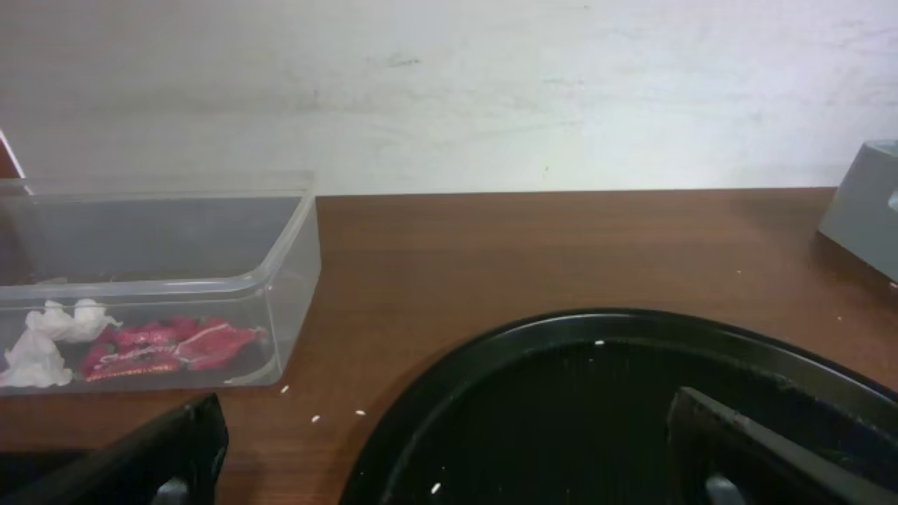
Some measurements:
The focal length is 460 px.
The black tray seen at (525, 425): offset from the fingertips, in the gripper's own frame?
Right: 0.048 meters, then down: 0.155 meters, then forward: 0.142 meters.

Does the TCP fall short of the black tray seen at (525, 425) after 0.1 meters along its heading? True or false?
True.

